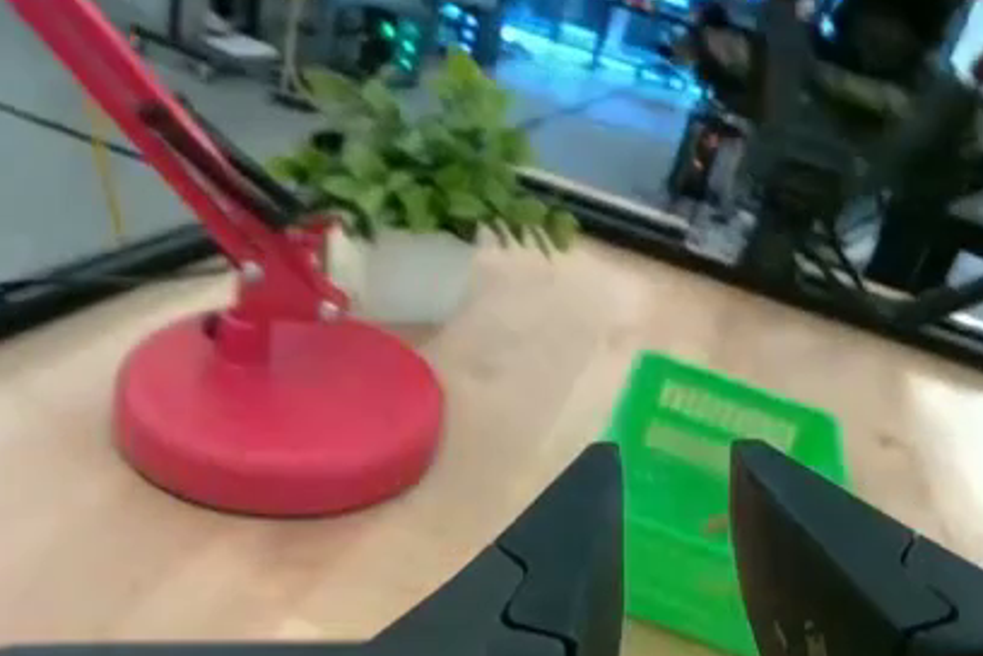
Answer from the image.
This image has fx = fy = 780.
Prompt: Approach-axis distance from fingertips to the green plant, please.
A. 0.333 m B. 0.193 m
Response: A

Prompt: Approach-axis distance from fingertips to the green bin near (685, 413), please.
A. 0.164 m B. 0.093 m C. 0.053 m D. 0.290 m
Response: D

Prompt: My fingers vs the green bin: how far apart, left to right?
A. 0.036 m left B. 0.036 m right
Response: B

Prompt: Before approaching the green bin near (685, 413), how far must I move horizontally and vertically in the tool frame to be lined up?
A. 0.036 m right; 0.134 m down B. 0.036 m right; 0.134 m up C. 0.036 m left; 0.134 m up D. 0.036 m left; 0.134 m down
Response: A

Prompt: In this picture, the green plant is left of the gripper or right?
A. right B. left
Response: B

